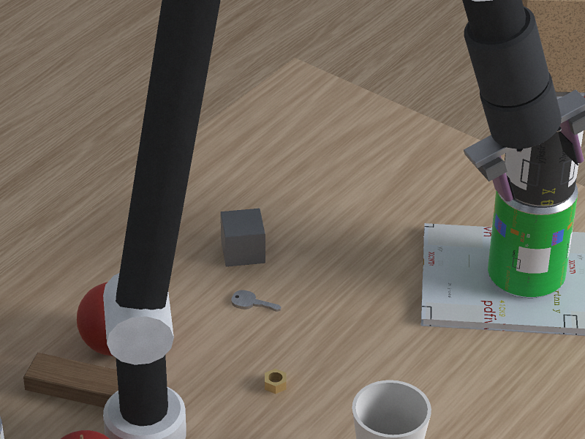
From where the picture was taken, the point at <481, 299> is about 5.4 ft away.
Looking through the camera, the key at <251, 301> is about 5.4 ft away.
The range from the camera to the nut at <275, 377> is 5.1 ft.
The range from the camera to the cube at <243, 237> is 5.5 ft.
